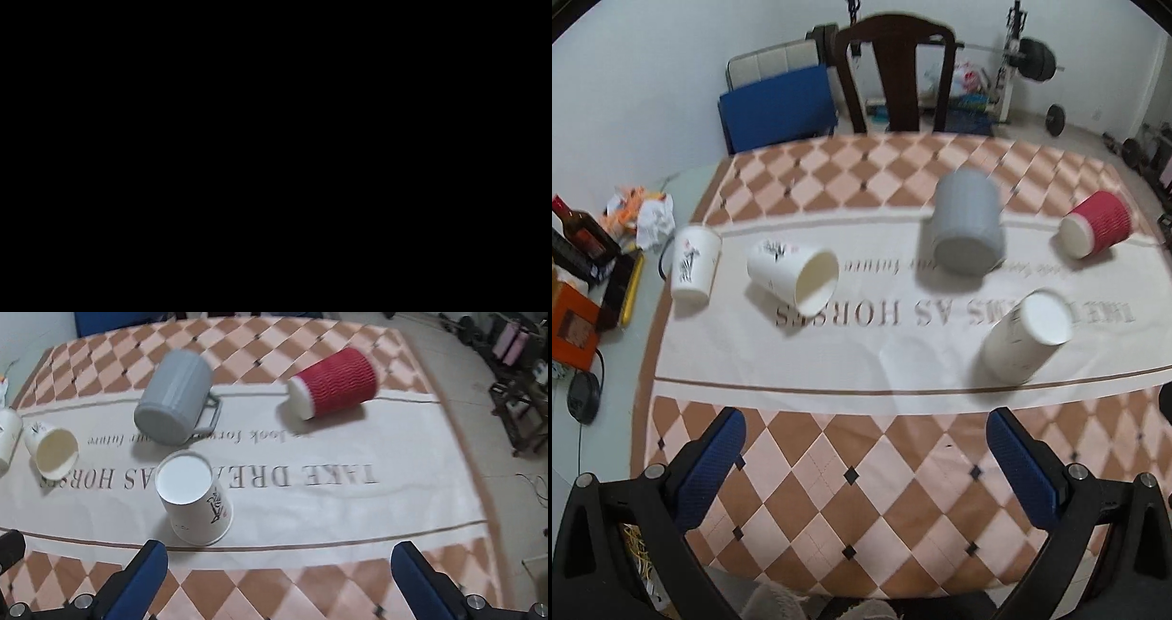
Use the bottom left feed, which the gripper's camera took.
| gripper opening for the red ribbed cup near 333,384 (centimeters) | 7.4 |
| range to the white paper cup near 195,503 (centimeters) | 21.8 |
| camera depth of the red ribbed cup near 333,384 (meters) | 0.328 |
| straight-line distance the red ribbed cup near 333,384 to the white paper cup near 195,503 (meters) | 0.222 |
